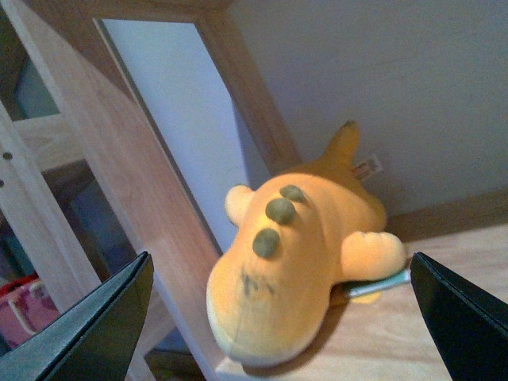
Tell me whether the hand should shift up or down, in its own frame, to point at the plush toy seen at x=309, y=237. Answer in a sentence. To aim directly at the plush toy seen at x=309, y=237, the end effector must shift, in its own frame, down.
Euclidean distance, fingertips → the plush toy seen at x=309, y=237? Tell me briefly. Around 149 millimeters to the plush toy seen at x=309, y=237.
